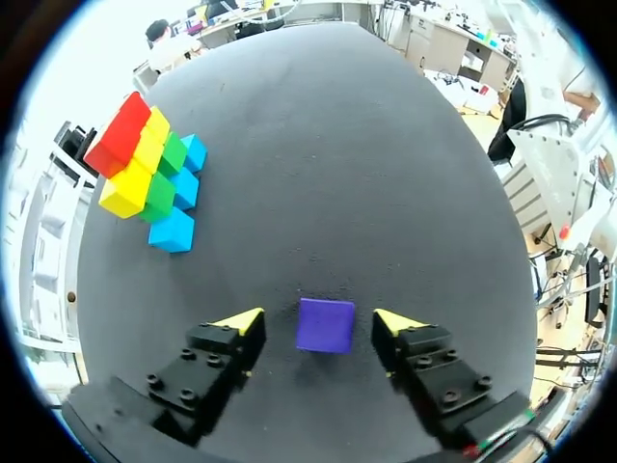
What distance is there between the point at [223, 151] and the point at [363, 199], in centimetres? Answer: The direct distance between the point at [223, 151] and the point at [363, 199] works out to 15.6 centimetres.
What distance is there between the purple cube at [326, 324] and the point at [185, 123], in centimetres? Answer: The direct distance between the purple cube at [326, 324] and the point at [185, 123] works out to 32.0 centimetres.
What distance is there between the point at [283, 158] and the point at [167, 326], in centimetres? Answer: The direct distance between the point at [283, 158] and the point at [167, 326] works out to 19.4 centimetres.
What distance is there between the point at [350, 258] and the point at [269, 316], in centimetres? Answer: The direct distance between the point at [350, 258] and the point at [269, 316] works out to 7.3 centimetres.
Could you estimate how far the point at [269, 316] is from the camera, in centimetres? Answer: The camera sees the point at [269, 316] at a depth of 13.6 centimetres.
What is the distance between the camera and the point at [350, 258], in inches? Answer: In camera coordinates, the point at [350, 258] has a depth of 5.7 inches.
